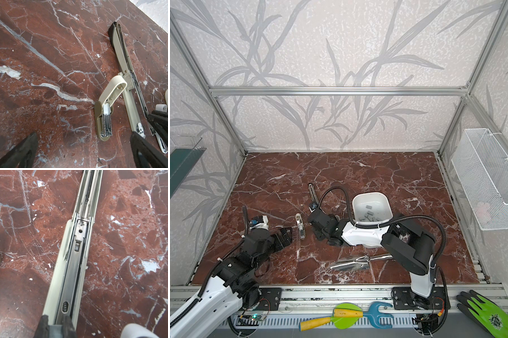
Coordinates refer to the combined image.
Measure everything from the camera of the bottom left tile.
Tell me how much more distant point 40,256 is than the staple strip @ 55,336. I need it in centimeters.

7.0

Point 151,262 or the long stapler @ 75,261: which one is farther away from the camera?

point 151,262

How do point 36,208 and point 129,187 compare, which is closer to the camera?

point 36,208

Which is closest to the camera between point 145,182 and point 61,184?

point 61,184

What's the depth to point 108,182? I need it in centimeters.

19.6

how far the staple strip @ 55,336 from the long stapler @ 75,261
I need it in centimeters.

6.4

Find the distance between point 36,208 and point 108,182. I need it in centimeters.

11.1

